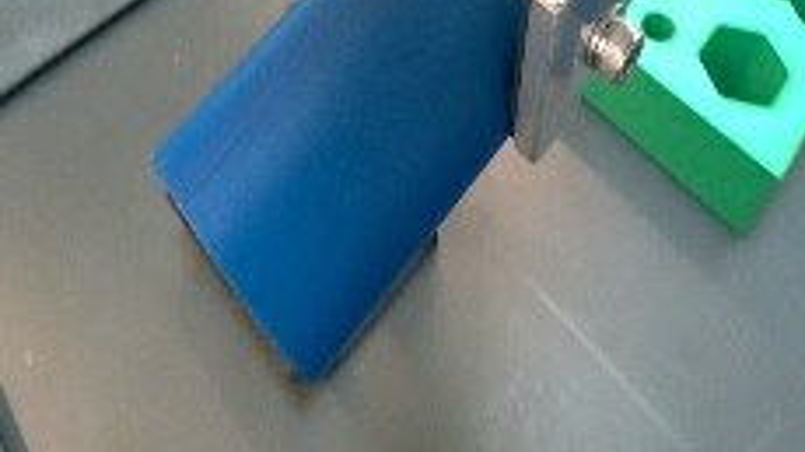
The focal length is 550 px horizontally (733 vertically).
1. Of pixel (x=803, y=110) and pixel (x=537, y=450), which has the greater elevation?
pixel (x=803, y=110)
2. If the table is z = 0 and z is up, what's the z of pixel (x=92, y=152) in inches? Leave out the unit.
0.0
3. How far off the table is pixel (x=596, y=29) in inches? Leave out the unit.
8.6
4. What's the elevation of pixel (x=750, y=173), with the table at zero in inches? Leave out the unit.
1.6
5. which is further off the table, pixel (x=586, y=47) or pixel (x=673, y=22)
pixel (x=586, y=47)
